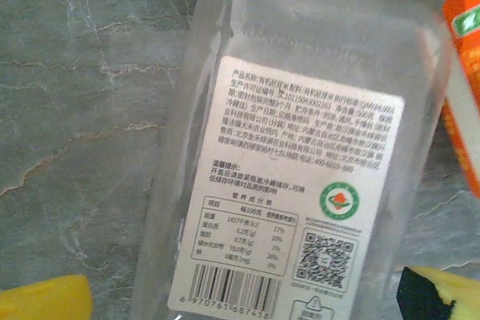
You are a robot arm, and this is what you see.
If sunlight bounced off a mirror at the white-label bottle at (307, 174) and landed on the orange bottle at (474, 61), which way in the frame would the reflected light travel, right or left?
right
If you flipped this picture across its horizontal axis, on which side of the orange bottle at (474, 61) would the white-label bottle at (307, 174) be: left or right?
left
